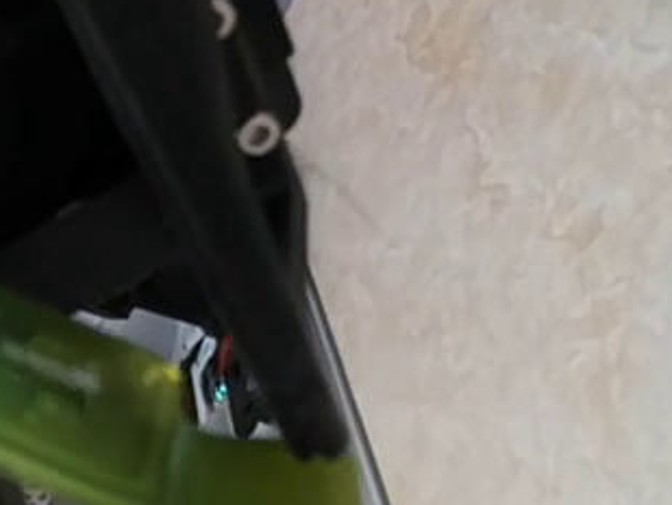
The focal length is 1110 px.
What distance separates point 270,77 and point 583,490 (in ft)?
0.729

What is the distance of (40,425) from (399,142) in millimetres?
447

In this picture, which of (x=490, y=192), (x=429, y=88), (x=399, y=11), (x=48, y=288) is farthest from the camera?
(x=399, y=11)

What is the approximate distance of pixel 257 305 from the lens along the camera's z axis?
4.45 inches

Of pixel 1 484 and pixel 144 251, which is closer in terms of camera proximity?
pixel 1 484

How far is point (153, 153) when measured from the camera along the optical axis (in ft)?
0.396

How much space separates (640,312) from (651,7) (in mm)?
117

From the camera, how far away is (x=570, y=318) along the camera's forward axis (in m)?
0.392

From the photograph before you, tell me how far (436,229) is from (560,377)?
123mm

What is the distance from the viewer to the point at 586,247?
0.396 meters

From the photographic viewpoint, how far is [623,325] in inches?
14.48

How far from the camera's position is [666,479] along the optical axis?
0.329m

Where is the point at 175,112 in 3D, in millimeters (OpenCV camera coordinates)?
(-18, -16, 122)

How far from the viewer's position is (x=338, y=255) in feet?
1.859

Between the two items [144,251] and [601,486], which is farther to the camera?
[601,486]

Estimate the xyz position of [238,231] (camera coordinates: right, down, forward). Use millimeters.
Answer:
(-10, -2, 116)

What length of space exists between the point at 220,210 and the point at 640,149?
0.295 m

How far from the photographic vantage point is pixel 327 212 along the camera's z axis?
0.594 meters

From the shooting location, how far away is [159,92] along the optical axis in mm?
123

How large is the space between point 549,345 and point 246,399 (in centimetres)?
22.8

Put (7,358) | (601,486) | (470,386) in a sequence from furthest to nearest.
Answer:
1. (470,386)
2. (601,486)
3. (7,358)

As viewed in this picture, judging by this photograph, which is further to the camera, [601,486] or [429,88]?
[429,88]

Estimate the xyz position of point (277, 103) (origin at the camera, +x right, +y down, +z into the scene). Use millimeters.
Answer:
(-10, -26, 190)
